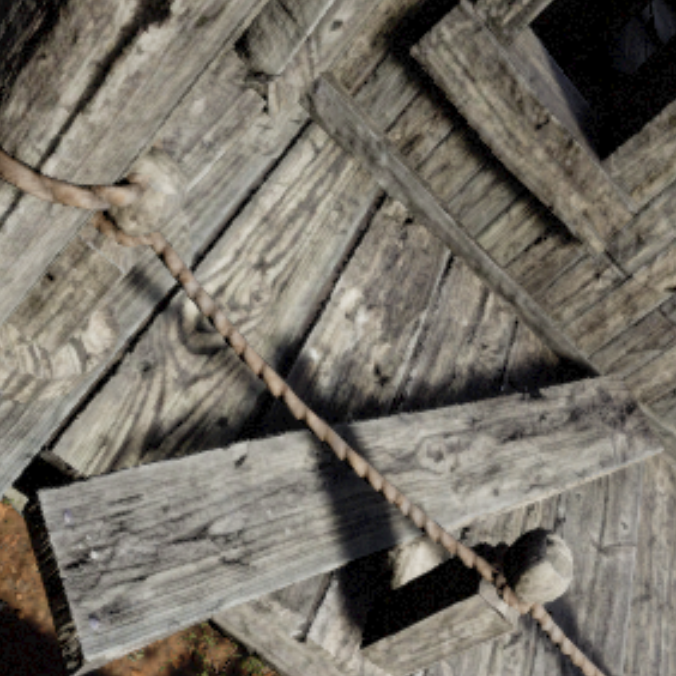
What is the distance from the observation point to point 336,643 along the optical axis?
255 centimetres

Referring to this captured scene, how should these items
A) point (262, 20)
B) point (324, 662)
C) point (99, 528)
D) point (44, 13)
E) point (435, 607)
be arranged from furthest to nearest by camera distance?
point (262, 20)
point (324, 662)
point (435, 607)
point (99, 528)
point (44, 13)

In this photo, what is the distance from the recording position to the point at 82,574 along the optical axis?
2.09 meters

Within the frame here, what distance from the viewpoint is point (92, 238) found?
194cm

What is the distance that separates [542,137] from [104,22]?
8.59 feet

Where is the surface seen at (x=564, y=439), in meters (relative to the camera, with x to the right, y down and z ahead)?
(1.11, 0.50, 3.75)

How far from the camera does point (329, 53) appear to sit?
362cm

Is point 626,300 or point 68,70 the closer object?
point 68,70

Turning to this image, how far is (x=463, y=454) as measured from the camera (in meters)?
3.28

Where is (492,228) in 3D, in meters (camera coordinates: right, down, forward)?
(0.81, -0.57, 4.06)

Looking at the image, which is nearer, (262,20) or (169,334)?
(169,334)

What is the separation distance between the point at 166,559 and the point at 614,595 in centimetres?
236

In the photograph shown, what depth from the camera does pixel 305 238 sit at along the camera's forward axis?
11.2 ft

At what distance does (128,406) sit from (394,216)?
1.97 meters

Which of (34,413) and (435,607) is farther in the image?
(435,607)

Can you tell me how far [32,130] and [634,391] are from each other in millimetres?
3721

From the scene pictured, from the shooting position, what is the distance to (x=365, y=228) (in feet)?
12.2

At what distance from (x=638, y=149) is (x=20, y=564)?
3968 millimetres

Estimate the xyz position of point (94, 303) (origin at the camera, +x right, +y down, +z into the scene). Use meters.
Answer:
(-0.65, -0.09, 2.05)

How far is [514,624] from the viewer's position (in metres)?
2.34

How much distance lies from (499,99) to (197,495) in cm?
231

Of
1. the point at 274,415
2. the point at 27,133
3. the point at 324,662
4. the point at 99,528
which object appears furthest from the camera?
the point at 274,415

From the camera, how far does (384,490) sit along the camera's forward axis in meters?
2.24
